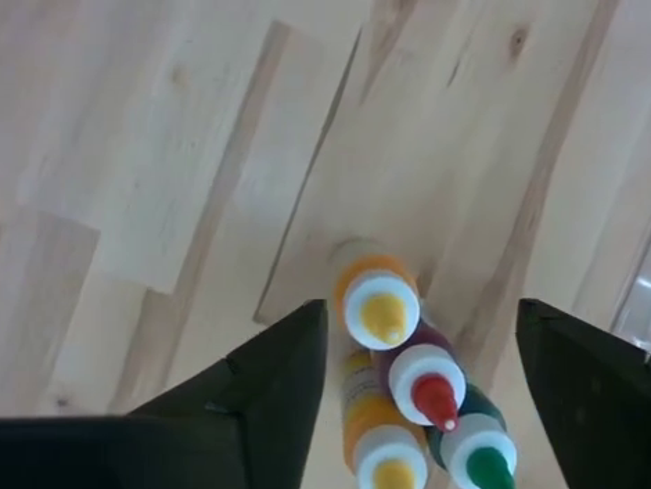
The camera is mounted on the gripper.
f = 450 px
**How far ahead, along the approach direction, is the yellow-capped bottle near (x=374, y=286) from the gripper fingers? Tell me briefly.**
Roughly 4.8 centimetres.

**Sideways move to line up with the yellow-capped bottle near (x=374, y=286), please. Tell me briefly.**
For the yellow-capped bottle near (x=374, y=286): 1.6 centimetres to the left.

